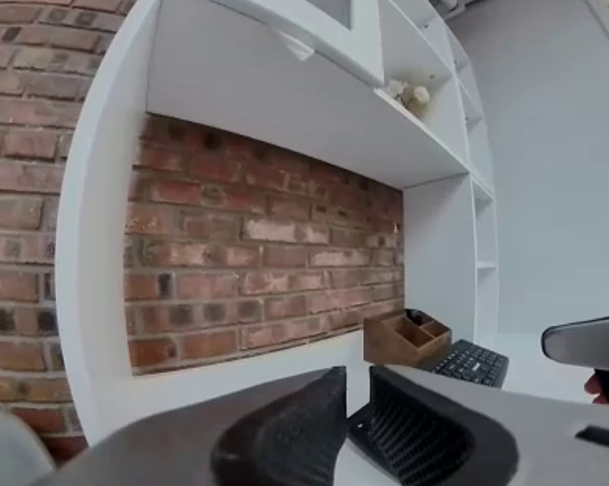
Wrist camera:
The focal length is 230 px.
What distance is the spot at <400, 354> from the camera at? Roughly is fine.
The spot at <400, 354> has a depth from the camera of 18 inches.
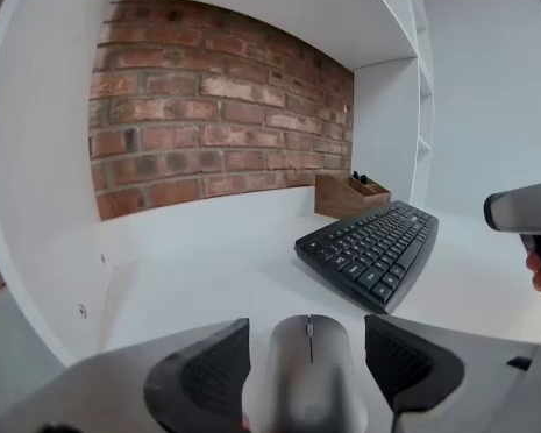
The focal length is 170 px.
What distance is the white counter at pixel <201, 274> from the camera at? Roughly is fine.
The white counter at pixel <201, 274> has a depth from the camera of 9 inches.
